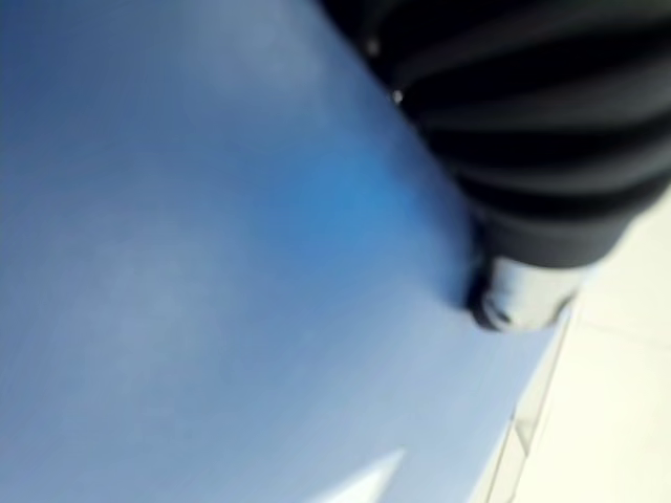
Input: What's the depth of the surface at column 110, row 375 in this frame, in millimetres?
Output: around 82 mm
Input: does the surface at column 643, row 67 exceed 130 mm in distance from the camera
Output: no
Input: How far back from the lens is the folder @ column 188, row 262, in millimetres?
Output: around 85 mm
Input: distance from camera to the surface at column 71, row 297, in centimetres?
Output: around 6.7 cm
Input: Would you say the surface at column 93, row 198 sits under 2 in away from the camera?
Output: no
